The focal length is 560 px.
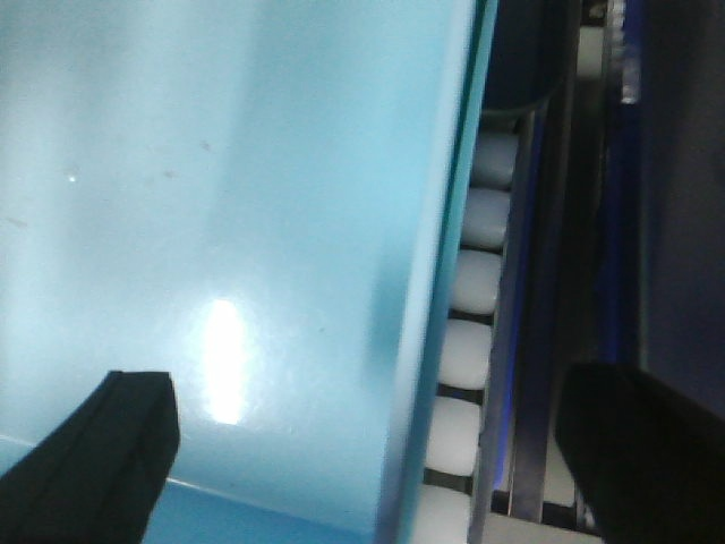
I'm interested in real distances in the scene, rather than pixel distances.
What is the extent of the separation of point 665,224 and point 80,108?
0.255 metres

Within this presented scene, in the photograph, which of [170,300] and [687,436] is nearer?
[687,436]

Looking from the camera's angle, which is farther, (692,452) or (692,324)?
(692,324)

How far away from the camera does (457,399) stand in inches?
9.73

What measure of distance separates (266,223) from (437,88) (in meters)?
0.081

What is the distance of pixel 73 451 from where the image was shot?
0.081m

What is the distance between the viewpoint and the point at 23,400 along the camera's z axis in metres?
0.218

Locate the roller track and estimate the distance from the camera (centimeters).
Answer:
[476,285], 25.7 centimeters

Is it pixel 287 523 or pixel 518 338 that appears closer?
pixel 287 523

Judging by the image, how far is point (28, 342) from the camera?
0.220 metres

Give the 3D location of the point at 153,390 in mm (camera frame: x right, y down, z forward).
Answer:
(-36, 24, 96)

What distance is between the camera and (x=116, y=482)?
0.254 ft

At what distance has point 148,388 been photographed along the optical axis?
0.097 meters

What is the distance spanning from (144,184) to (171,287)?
0.140 feet

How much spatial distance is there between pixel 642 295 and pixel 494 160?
0.092 meters

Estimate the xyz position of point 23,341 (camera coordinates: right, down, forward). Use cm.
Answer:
(-13.2, 3.5, 22.0)

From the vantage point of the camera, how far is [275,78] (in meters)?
0.218

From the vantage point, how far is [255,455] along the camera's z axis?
205mm
